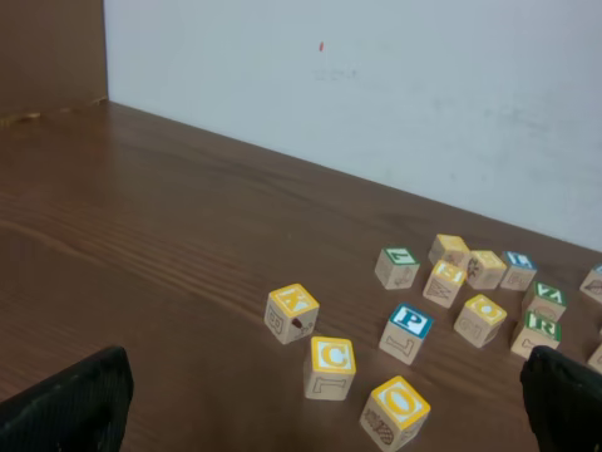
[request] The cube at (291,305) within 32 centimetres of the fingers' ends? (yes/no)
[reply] Yes.
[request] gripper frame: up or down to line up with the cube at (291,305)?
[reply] Down.
